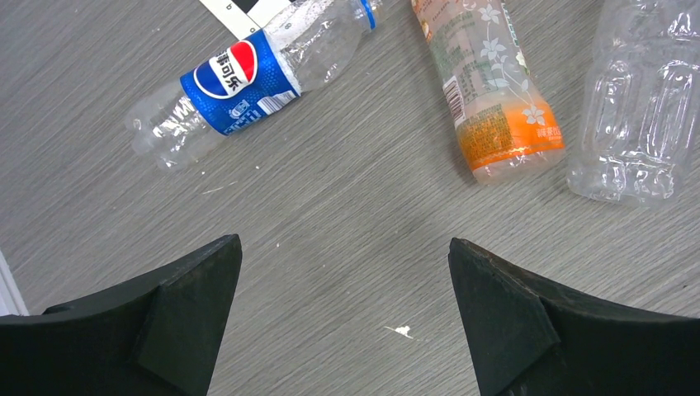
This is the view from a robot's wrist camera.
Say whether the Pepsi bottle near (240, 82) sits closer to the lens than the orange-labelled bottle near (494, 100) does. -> No.
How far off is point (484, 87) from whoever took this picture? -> ~22.6 centimeters.
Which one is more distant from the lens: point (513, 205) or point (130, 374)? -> Point (513, 205).
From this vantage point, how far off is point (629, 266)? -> ~25.5 centimeters.
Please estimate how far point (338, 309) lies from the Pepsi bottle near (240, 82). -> ~19.8 centimeters.
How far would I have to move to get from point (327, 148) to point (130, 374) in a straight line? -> ~25.2 centimeters.
